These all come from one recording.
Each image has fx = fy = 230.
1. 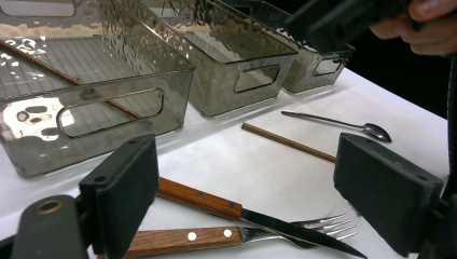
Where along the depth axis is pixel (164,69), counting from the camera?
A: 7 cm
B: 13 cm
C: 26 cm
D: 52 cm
C
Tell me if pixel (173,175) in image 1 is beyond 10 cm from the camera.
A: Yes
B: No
A
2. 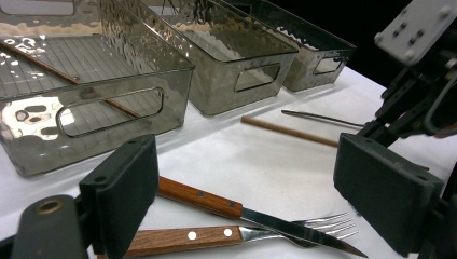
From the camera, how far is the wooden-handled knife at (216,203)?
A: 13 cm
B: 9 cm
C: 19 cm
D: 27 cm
C
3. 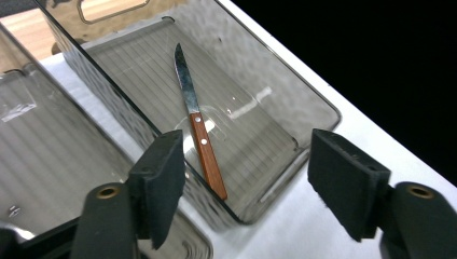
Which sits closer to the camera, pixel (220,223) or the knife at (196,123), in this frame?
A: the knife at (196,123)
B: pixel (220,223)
B
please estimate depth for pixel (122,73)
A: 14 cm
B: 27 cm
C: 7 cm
B
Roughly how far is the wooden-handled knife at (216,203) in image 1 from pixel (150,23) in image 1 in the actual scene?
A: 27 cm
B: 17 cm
A
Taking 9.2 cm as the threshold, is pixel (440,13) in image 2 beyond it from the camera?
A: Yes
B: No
A
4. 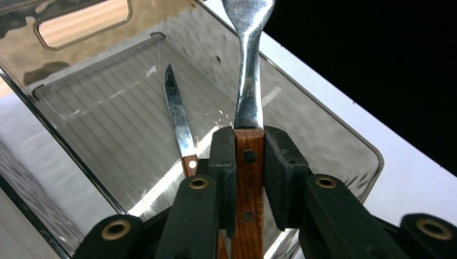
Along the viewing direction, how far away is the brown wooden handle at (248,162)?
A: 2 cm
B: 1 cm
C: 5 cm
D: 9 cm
D
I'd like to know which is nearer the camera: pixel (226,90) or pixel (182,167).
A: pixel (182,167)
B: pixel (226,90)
A
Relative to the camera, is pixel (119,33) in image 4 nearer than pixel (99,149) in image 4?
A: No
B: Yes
A
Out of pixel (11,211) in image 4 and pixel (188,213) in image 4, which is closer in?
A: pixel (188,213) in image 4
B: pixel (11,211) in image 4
A
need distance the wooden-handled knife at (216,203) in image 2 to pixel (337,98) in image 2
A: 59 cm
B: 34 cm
B
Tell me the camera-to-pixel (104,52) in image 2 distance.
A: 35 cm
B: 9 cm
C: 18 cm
A
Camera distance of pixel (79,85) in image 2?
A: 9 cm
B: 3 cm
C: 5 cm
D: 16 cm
D
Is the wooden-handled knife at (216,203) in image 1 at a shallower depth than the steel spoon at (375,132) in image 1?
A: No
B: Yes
B
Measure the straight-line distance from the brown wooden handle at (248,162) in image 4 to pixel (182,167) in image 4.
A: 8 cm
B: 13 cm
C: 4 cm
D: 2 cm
B
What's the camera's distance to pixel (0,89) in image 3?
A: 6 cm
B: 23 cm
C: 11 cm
B
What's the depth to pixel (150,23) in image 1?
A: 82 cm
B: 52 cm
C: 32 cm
C
